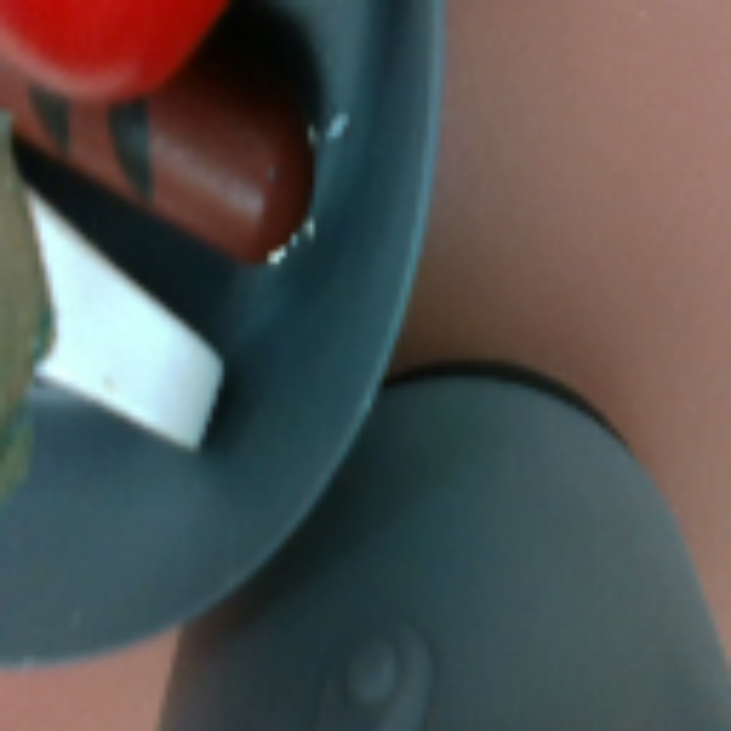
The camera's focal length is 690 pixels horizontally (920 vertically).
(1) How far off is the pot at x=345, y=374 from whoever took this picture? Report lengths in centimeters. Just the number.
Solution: 8.9
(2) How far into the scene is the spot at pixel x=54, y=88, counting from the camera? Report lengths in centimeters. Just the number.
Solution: 7.1
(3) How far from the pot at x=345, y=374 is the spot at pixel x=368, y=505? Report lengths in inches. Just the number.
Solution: 0.9
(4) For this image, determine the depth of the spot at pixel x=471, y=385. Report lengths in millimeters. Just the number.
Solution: 118
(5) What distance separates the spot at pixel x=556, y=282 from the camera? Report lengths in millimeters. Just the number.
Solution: 120
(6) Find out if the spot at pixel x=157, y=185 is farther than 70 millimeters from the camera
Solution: yes
